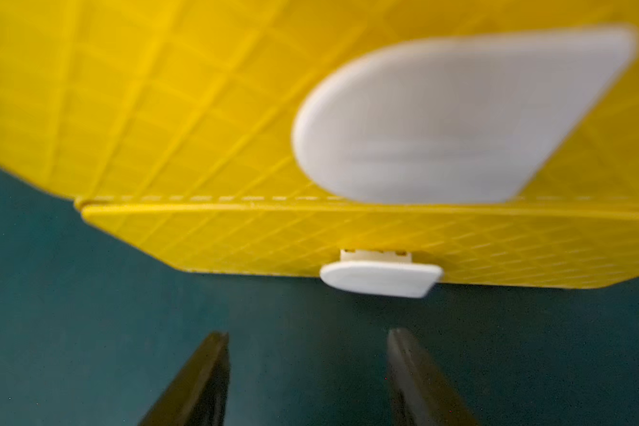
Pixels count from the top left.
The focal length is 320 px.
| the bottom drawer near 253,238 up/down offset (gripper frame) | 2.5 cm up |
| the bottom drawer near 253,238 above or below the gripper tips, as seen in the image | above |
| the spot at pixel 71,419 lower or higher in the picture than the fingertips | lower |
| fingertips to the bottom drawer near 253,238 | 3.5 cm |
